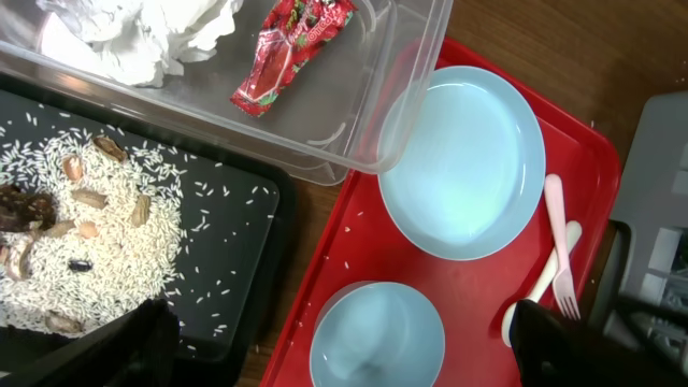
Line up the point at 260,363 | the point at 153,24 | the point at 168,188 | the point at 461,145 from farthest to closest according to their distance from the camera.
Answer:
the point at 461,145
the point at 260,363
the point at 168,188
the point at 153,24

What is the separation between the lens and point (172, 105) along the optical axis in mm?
259

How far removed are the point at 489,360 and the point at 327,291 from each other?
0.199m

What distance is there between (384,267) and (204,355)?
6.85 inches

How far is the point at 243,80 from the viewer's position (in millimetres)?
292

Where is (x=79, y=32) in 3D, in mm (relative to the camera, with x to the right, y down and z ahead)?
(-188, -115, 244)

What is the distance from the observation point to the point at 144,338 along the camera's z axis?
0.081 m

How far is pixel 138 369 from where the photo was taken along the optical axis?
8.2 cm

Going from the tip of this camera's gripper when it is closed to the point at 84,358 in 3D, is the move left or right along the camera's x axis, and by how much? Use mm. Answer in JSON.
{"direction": "left", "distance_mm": 47}

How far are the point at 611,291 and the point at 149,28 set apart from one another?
0.520 m

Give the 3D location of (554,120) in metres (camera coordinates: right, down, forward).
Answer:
(0.227, -0.080, 0.376)

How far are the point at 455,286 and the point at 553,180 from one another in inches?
6.17

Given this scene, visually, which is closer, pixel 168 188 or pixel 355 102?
pixel 168 188

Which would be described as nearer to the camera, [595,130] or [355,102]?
[355,102]

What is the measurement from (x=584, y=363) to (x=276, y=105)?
27.8cm

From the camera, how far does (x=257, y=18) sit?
0.962 feet

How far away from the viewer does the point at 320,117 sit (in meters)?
0.310

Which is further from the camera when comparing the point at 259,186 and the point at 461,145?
the point at 461,145

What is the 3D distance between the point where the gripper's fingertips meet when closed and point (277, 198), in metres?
0.219

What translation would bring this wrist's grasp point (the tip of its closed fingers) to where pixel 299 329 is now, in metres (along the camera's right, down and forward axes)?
(-0.040, 0.087, 0.218)

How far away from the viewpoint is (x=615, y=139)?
1.349 ft

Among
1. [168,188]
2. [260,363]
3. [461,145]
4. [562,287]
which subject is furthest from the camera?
[562,287]

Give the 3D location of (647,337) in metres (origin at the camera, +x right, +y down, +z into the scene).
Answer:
(0.301, 0.141, 0.343)

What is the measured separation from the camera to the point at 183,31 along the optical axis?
251 mm

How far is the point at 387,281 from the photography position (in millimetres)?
334

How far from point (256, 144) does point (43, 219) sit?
16.4 centimetres

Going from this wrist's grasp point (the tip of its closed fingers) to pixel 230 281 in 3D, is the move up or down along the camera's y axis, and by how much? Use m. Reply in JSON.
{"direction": "down", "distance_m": 0.039}
